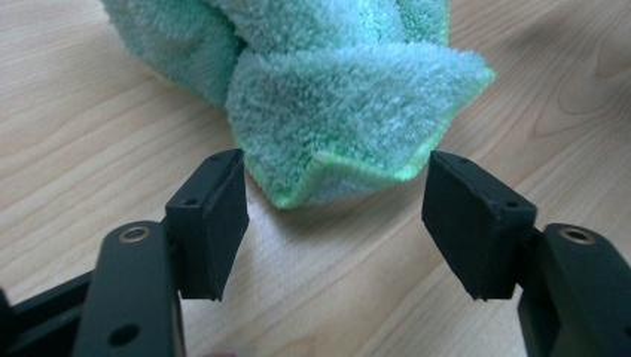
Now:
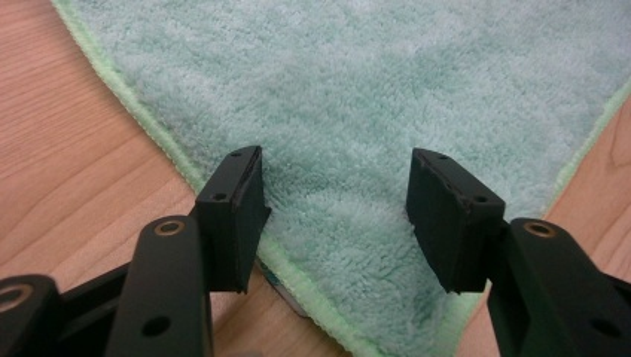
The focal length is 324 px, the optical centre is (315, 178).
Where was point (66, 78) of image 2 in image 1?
[97, 36]
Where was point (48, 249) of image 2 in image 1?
[73, 153]
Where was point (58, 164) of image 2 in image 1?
[86, 96]
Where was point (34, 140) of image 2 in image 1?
[70, 78]
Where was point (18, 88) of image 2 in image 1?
[60, 40]
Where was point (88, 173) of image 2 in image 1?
[108, 104]
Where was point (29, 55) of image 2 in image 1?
[70, 18]
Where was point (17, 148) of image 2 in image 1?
[56, 82]
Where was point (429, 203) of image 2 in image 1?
on the gripper
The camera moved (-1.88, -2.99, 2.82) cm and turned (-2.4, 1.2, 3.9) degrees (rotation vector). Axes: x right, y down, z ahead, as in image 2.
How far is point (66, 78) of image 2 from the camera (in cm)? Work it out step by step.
Match in image 1: (97, 36)
Lens distortion: small
Without the rotation = (97, 36) rotated by (2.4, -1.2, -3.9) degrees = (73, 33)
Shift in y = 33 − 78 = -45 px
Pixels from centre = 33 − 178 = -145 px
Depth = (focal length × move down − pixels from centre × move ahead) / shift = (324 × (-2.99) − (-145) × 2.82) / (-45) = (-968.76 − (-408.9)) / (-45) = -559.86 / (-45) = 12.4 cm
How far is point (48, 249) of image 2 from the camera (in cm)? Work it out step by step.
Match in image 1: (73, 153)
Lens distortion: small
Without the rotation = (73, 153) rotated by (2.4, -1.2, -3.9) degrees = (60, 156)
Shift in y = 156 − 249 = -93 px
Pixels from centre = 156 − 178 = -22 px
Depth = (focal length × move down − pixels from centre × move ahead) / shift = (324 × (-2.99) − (-22) × 2.82) / (-93) = (-968.76 − (-62.04)) / (-93) = -906.72 / (-93) = 9.7 cm
